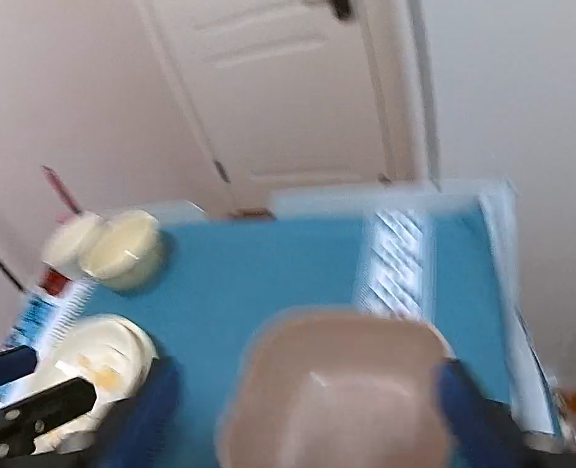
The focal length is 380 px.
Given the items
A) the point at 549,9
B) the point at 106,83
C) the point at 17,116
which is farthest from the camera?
the point at 106,83

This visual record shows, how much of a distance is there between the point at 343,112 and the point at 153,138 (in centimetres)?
69.6

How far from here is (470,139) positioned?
463mm

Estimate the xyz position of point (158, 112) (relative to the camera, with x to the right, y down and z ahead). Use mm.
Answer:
(-490, -461, 1326)

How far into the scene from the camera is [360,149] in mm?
1390

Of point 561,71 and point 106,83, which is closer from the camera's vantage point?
point 561,71

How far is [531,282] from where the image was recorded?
596mm

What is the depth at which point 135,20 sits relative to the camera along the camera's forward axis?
1.16 m

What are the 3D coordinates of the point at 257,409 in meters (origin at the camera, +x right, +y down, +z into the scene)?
(-0.022, 0.119, 0.238)

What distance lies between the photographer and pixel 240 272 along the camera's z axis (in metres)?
0.44

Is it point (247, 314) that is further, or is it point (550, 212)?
point (550, 212)

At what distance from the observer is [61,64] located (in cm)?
91.8

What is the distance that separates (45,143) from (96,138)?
0.20 metres

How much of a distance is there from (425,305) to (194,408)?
23.4cm

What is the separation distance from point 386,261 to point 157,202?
1.14 metres

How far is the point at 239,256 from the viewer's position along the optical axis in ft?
1.50

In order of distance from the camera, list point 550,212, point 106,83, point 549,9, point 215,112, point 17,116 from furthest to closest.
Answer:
point 215,112
point 106,83
point 17,116
point 550,212
point 549,9

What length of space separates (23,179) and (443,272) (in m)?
1.03

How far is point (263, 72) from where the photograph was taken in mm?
1285

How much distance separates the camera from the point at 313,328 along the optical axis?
263 millimetres

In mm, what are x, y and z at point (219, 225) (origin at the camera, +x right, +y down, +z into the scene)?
(-93, -13, 513)

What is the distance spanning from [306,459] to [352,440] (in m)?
0.03

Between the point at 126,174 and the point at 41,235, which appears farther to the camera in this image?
the point at 126,174
